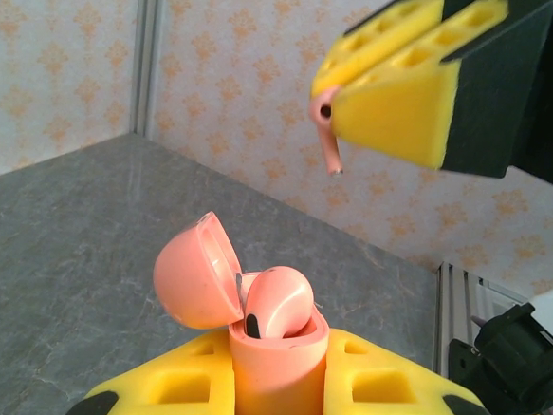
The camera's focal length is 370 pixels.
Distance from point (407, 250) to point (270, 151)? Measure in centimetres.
Approximately 34 cm.

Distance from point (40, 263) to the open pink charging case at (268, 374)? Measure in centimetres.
Approximately 49 cm.

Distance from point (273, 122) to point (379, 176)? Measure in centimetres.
Approximately 23 cm.

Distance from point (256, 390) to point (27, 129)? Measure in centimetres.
Approximately 72 cm.

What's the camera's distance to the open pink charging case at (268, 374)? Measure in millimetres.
Approximately 69 mm.

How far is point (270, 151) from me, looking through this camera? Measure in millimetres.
Approximately 782 mm.

